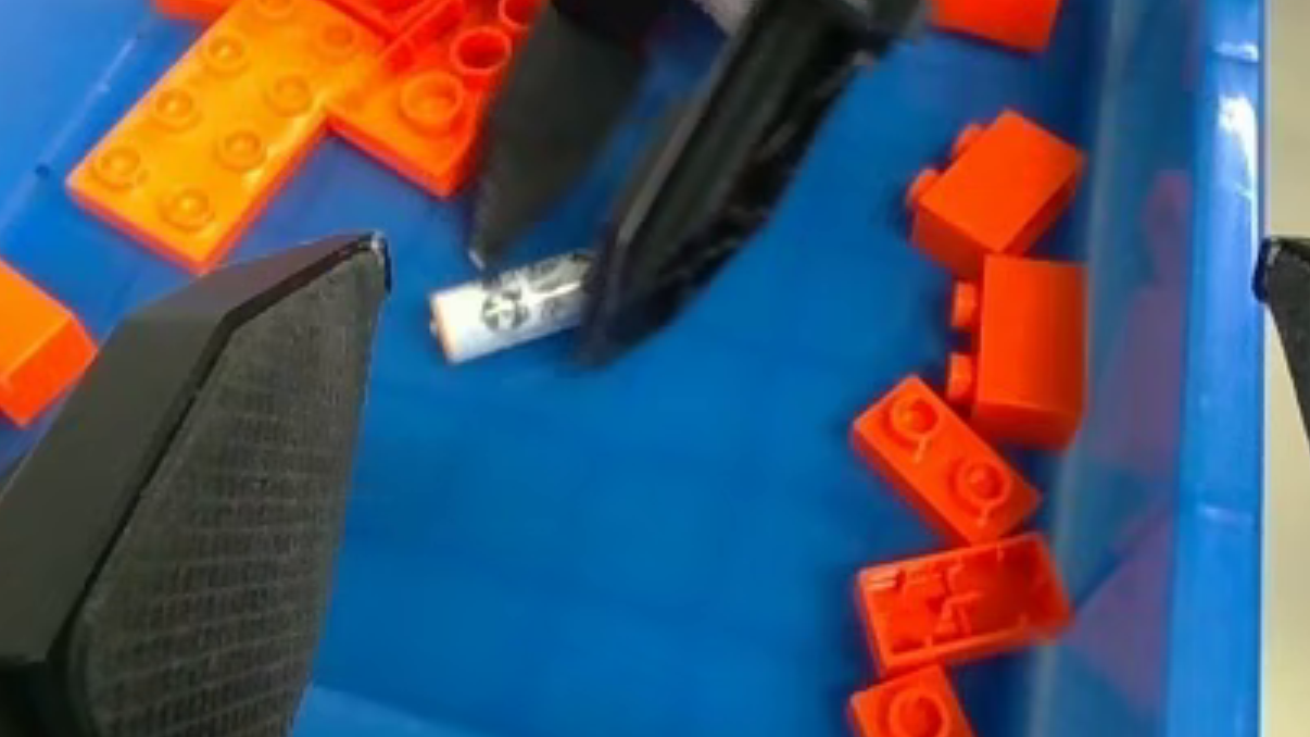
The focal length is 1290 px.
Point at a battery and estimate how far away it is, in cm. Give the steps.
Pixel: (496, 314)
Opposite edges: (433, 333), (585, 285)
Size in the image = √((585 - 433)² + (333 - 285)²) = 159 px
Actual size ≈ 2.8 cm
Distance = focal length · actual size / size in the image = 1290 · 2.8 / 159 = 22.7 cm
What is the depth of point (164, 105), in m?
0.243
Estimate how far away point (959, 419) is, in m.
0.220
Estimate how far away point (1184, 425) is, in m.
0.166
